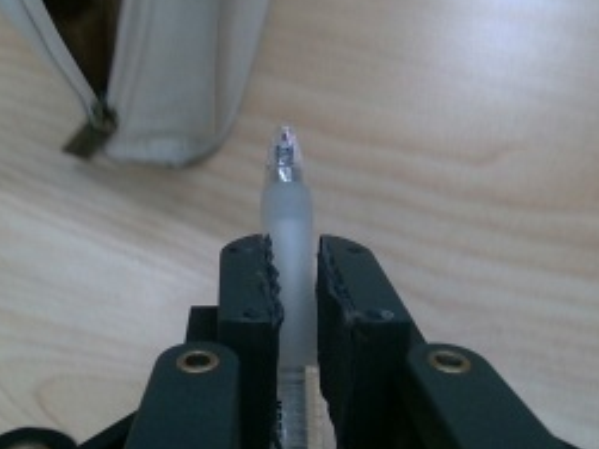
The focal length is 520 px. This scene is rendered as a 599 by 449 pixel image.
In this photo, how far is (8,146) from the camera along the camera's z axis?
0.175m

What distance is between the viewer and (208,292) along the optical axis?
0.493 feet

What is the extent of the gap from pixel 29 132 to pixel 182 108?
0.229 ft

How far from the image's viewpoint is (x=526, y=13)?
217mm

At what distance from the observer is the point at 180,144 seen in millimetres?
163

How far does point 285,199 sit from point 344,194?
5.4 cm

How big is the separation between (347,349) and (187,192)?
0.103 m

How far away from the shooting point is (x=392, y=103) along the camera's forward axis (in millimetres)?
190

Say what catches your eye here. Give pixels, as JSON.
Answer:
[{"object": "frosted clear pen", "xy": [287, 216]}]

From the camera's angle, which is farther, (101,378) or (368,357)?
(101,378)

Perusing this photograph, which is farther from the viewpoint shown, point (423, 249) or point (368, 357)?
point (423, 249)

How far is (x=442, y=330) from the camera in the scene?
0.147 meters

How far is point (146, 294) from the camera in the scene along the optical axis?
149 millimetres

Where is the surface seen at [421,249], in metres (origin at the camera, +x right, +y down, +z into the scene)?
(0.036, 0.008, 0.160)

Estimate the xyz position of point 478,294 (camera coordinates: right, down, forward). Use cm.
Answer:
(5.1, 2.0, 15.4)

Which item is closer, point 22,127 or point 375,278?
point 375,278

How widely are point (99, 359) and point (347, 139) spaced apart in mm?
107

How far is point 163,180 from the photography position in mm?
170
